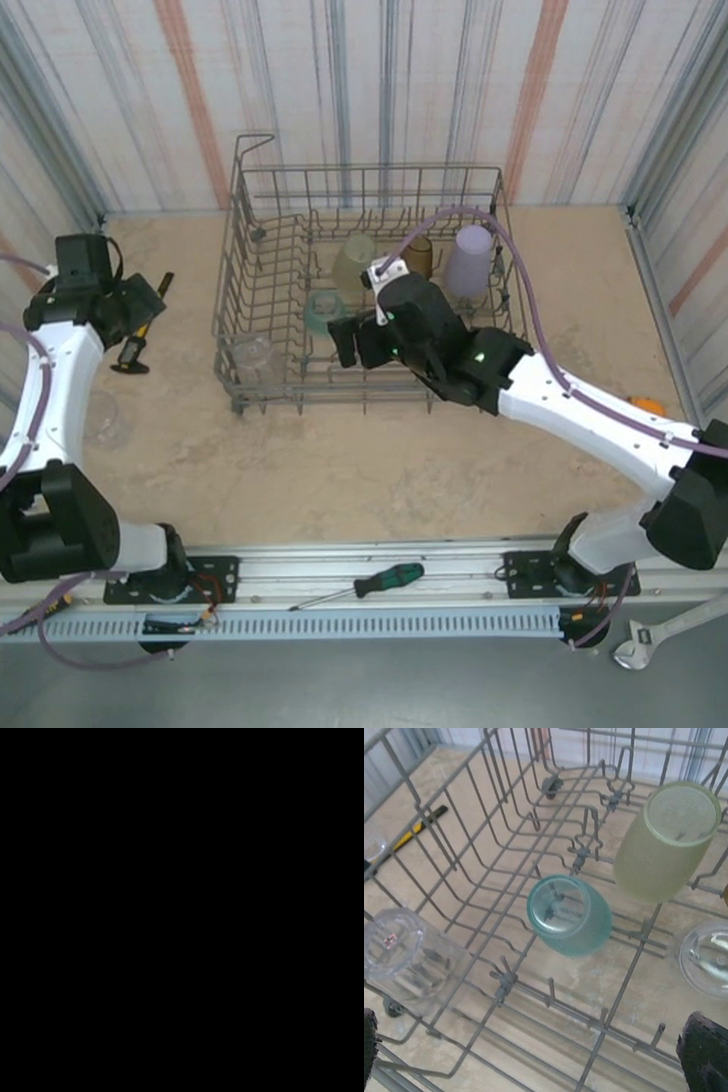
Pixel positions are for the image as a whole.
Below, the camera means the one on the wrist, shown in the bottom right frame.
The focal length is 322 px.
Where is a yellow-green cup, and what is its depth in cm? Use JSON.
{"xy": [667, 838], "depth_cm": 26.5}
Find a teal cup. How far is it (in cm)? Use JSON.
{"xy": [569, 914], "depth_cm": 26.1}
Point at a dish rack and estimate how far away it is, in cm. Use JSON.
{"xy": [503, 988], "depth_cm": 33.5}
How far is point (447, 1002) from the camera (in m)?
0.303
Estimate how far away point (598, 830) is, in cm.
42.4
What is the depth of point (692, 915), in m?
0.372
